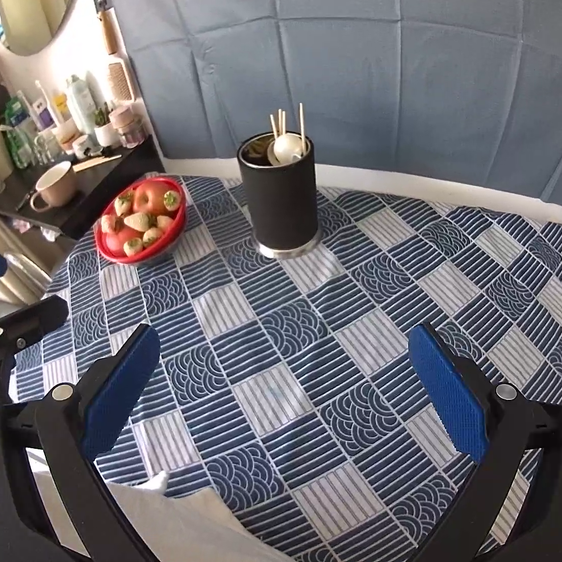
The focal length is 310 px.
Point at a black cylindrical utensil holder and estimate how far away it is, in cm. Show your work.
Position in the image: (282, 195)
Opposite edges: (246, 197), (316, 192)
Span in pixels = √((316 − 246)² + (197 − 192)²) = 70 px
True span ≈ 10.1 cm
Distance = focal length × true span ÷ span in pixels = 310 × 10.1 ÷ 70 = 44.7 cm
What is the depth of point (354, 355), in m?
0.37
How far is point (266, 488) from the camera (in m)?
0.26
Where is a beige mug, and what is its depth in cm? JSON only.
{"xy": [55, 185], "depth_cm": 53.8}
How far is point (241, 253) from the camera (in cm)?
51.3
